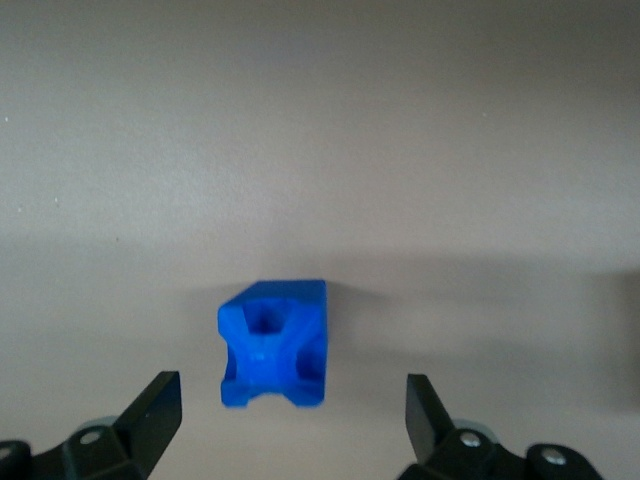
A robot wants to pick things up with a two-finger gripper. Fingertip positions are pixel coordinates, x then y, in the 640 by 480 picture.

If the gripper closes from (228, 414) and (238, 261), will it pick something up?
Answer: Yes

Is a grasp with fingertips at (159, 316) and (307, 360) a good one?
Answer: No

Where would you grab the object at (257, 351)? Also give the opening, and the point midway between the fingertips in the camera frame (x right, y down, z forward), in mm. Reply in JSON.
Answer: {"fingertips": [[210, 342], [348, 341]], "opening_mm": 68, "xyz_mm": [-22, 50, 191]}

